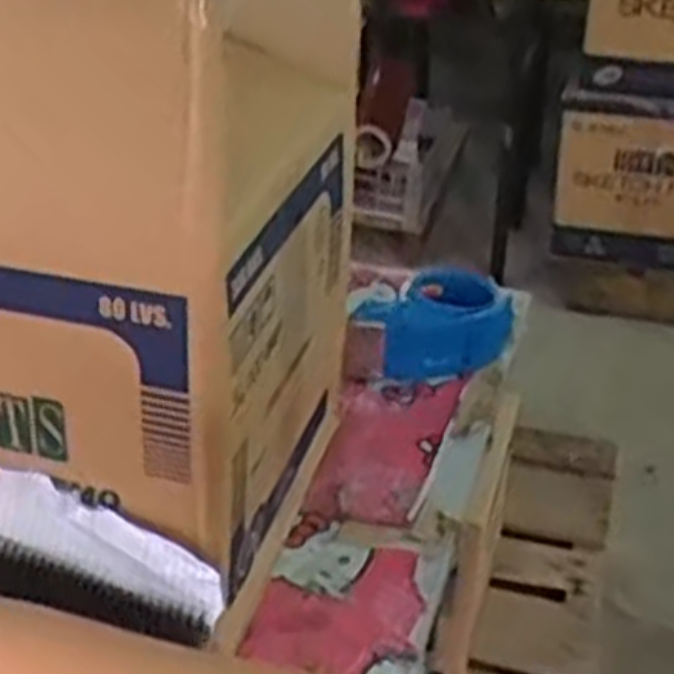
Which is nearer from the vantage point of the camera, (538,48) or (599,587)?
(599,587)

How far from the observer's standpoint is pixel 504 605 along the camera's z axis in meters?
1.637

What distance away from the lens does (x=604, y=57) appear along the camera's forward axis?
86.87 inches

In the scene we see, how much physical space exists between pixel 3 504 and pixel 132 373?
0.138 metres

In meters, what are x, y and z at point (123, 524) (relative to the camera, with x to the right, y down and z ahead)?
(-0.125, 0.110, 0.682)

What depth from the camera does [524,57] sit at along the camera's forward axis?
94.65 inches

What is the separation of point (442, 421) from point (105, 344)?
410 mm

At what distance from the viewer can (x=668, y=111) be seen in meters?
2.195

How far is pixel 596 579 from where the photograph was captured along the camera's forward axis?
67.70 inches

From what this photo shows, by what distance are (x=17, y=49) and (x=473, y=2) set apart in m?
1.886

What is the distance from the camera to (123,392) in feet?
2.128

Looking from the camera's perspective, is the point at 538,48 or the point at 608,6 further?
the point at 538,48

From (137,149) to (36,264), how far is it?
97 mm

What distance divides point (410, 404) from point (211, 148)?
1.502ft

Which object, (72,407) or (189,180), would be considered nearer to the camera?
(189,180)

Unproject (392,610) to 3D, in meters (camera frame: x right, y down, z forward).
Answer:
(0.036, 0.183, 0.794)

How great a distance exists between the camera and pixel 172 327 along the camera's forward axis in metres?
0.617

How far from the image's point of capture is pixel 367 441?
95.1 centimetres

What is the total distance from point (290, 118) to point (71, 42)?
0.216 metres

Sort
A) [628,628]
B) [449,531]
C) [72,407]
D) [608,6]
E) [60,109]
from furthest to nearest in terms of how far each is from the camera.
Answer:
[608,6] → [628,628] → [449,531] → [72,407] → [60,109]

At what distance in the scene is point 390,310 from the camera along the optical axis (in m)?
1.012

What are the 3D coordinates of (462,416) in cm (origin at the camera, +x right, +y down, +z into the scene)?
(10.3, 6.5, 96.6)

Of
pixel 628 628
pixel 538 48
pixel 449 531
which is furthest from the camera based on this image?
pixel 538 48
